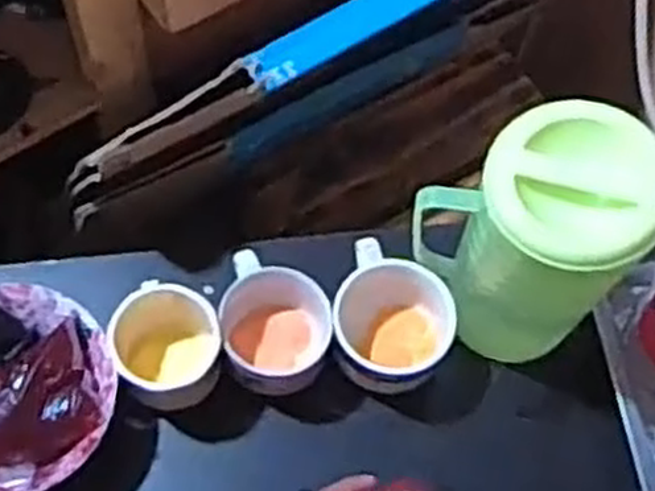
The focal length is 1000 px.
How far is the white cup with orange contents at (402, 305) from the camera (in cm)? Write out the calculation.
Opposite edges: (377, 239), (377, 393)
Actual size: about 11.4 cm
Apparent size = 393 - 239 = 154 px
Distance from the camera = focal length * actual size / apparent size = 1000 * 11.4 / 154 = 74.0 cm
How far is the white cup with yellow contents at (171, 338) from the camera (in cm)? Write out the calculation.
Opposite edges: (163, 282), (163, 412)
Actual size: about 9.4 cm
Apparent size = 412 - 282 = 130 px
Distance from the camera = focal length * actual size / apparent size = 1000 * 9.4 / 130 = 72.3 cm
